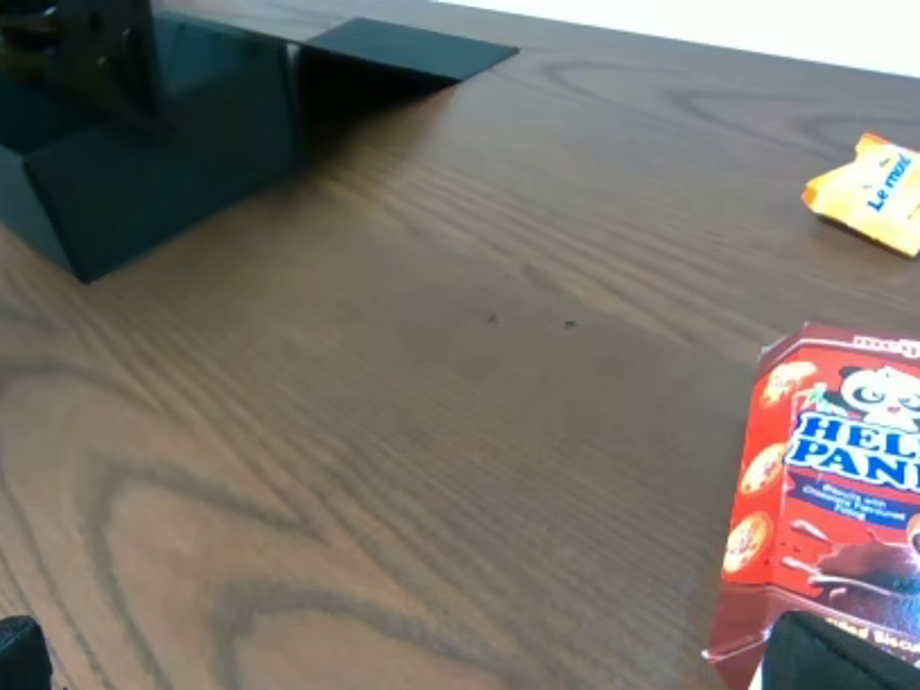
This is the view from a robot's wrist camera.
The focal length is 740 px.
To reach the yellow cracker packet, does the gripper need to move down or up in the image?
up
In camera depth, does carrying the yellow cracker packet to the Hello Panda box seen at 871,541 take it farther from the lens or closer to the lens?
closer
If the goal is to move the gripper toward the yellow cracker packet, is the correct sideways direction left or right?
right
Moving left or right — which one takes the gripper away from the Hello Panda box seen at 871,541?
left
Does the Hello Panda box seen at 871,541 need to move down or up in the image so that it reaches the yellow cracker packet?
up
